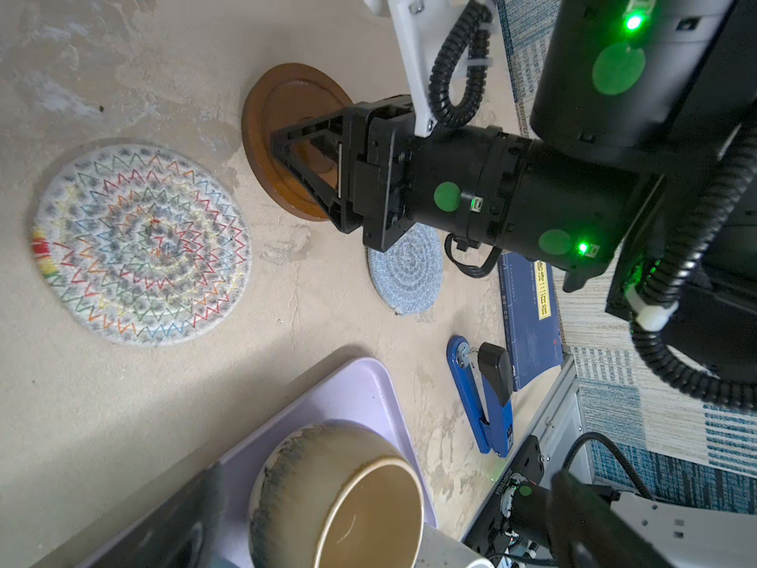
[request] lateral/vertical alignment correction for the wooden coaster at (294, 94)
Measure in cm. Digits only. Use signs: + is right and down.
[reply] (-6.9, -9.9)
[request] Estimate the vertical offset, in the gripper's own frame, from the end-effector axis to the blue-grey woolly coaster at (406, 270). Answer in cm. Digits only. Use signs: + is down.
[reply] +4.0
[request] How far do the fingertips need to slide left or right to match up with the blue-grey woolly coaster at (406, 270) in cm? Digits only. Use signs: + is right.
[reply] +1.7
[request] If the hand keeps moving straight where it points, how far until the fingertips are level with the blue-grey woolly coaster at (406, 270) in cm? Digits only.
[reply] 24.4
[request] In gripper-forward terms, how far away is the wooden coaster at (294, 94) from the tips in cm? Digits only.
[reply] 22.3
